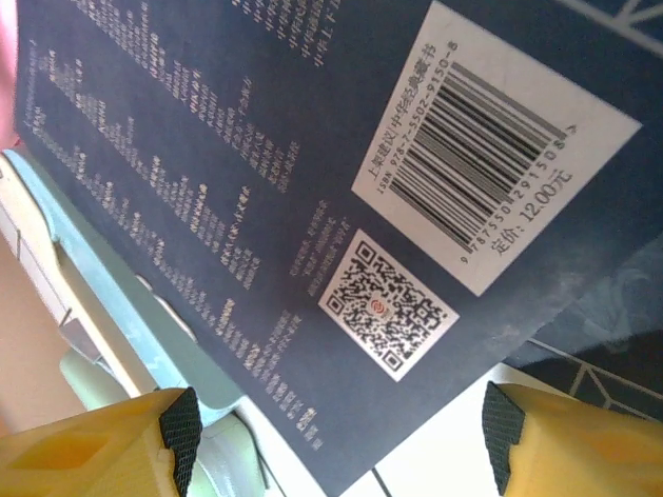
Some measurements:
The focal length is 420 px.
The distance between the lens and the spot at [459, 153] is 2.8 in.
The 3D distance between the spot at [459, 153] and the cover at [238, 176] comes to 2.3 in.
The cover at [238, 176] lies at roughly 4.3 in from the camera.
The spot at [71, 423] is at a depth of 2.8 in.
